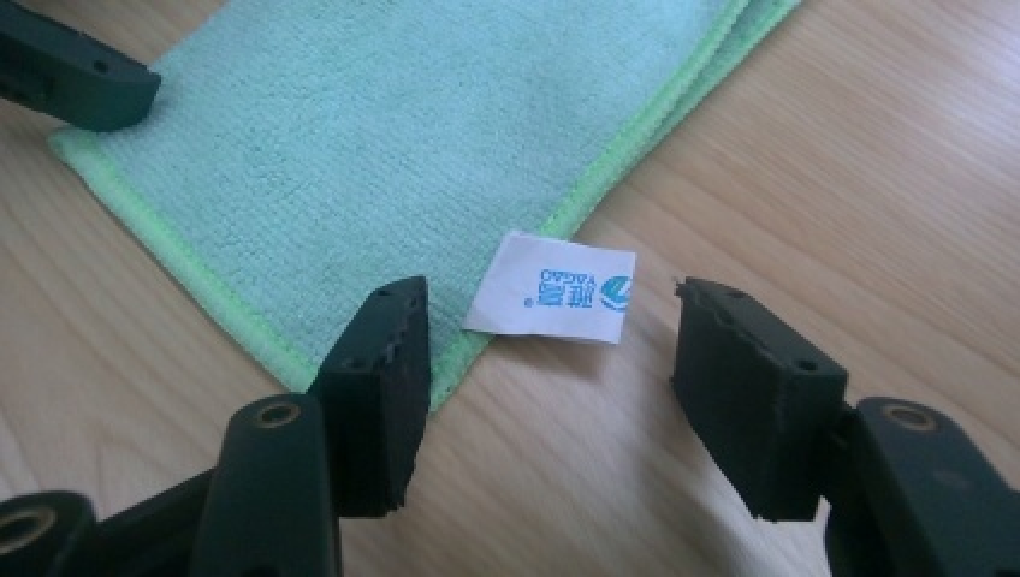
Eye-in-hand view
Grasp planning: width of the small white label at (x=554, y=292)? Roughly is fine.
I'd estimate 27 millimetres.
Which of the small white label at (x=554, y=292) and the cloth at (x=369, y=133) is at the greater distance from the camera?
The cloth lies farther out.
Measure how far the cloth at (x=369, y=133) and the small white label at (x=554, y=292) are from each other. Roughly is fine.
About 68 millimetres.
